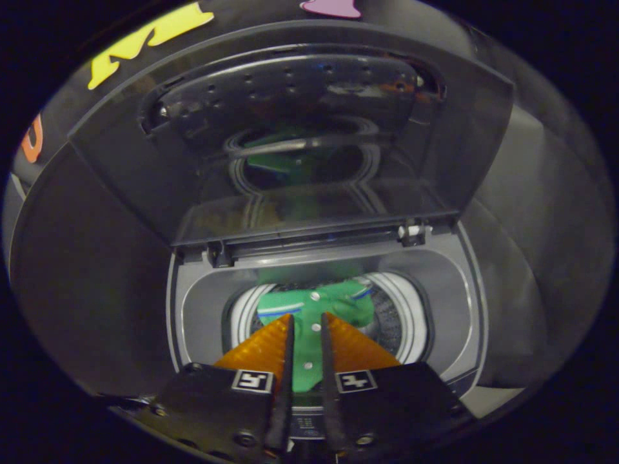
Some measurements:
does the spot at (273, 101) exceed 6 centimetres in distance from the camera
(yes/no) yes
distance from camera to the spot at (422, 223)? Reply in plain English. Measured from the camera, the spot at (422, 223) is 21.0 centimetres away.
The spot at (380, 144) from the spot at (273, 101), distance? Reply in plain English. The direct distance between the spot at (380, 144) and the spot at (273, 101) works out to 8.2 centimetres.
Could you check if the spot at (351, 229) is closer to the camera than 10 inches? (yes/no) yes
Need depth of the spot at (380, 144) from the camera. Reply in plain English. Measured from the camera, the spot at (380, 144) is 13.3 centimetres away.
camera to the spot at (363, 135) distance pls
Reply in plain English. The distance from the camera to the spot at (363, 135) is 12.6 centimetres.
